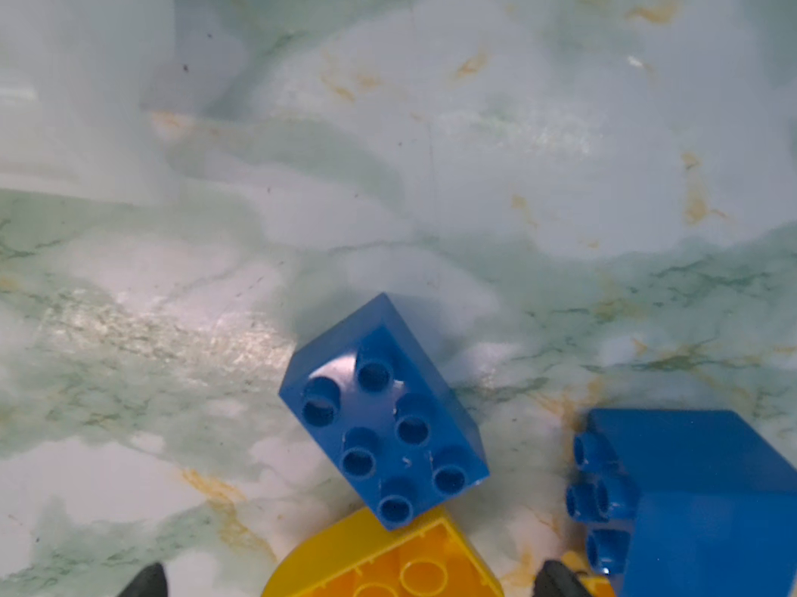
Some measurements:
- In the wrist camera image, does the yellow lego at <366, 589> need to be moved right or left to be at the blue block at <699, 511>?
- Right.
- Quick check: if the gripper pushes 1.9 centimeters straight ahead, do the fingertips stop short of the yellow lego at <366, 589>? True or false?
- True.
